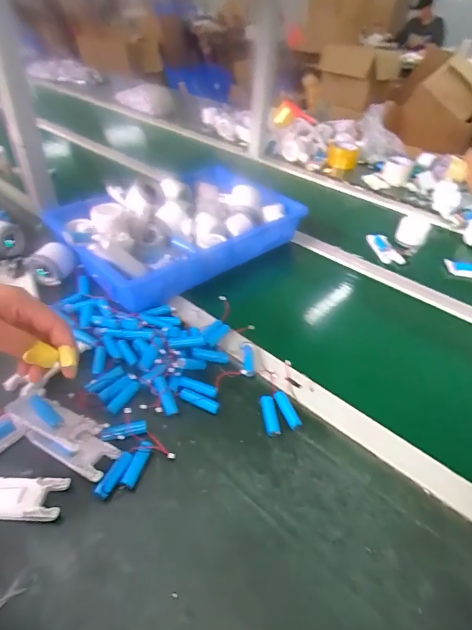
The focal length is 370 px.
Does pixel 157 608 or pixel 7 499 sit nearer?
pixel 157 608

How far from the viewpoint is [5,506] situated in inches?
14.70

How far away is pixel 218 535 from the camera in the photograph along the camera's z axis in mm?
365

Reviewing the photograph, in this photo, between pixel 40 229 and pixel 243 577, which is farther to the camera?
pixel 40 229

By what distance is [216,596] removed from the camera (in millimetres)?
329

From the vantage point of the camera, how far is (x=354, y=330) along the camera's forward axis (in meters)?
0.747

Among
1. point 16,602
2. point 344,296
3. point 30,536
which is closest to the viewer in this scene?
point 16,602

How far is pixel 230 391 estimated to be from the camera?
488 millimetres

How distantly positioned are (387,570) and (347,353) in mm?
451

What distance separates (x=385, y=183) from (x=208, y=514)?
99.8 cm

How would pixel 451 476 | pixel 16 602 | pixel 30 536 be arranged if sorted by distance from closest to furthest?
pixel 16 602
pixel 30 536
pixel 451 476

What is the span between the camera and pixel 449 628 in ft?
1.060

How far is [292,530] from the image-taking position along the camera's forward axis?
37.4 centimetres

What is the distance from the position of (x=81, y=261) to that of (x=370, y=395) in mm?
615

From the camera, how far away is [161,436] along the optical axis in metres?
0.442

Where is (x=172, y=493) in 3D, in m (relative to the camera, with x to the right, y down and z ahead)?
(-0.067, 0.187, 0.393)

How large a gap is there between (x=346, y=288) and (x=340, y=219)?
0.418 m

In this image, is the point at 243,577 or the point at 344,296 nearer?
the point at 243,577

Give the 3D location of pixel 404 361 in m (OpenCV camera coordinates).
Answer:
(0.331, 0.090, 0.734)

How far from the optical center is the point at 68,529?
0.363 meters

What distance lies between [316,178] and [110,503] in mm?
999

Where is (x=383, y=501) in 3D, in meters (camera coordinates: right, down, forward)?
(0.158, 0.200, 0.402)

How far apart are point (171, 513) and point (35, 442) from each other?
0.176 m
